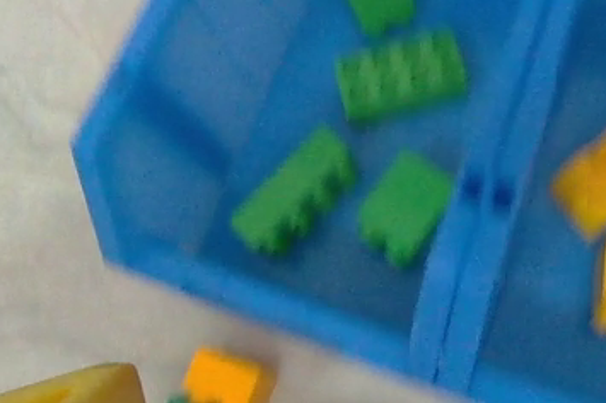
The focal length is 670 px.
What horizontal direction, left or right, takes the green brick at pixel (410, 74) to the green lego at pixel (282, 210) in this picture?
left
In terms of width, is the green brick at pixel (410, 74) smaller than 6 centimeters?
yes
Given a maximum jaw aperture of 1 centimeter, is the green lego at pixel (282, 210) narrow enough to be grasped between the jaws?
no
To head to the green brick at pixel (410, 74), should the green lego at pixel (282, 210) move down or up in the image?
up
